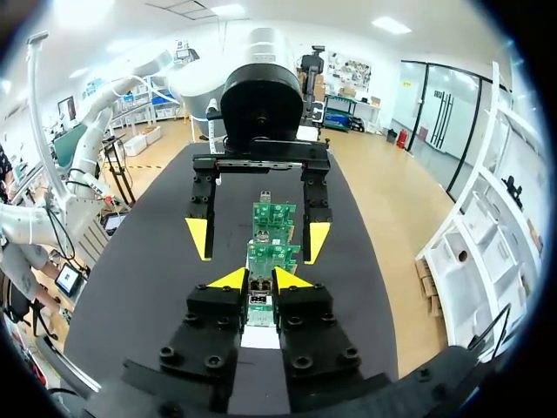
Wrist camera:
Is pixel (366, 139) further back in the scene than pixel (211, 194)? yes
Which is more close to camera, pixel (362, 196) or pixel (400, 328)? Pixel (400, 328) is nearer the lens.
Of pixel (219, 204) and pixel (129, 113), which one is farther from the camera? Probably pixel (129, 113).
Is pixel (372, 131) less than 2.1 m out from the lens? no
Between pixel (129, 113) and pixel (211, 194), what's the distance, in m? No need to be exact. roughly 3.5 m
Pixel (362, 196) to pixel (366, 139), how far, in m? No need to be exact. Estimated: 2.1 m.
